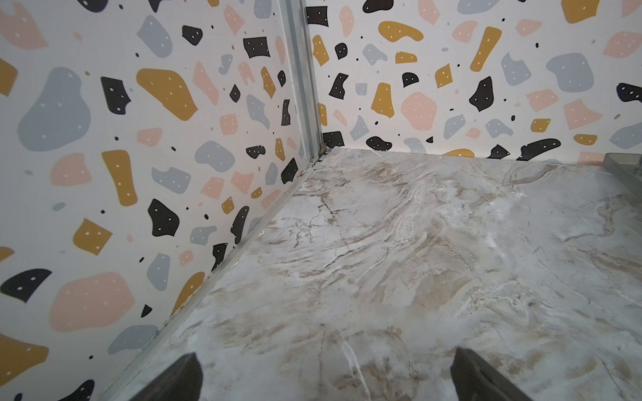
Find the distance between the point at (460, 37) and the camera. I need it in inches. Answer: Approx. 14.7 inches.
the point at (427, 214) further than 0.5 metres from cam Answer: No.
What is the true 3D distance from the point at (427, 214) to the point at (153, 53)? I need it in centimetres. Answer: Approx. 33.4 centimetres.
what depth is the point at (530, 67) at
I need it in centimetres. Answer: Approx. 35.7 centimetres.
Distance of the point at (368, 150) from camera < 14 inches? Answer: No.
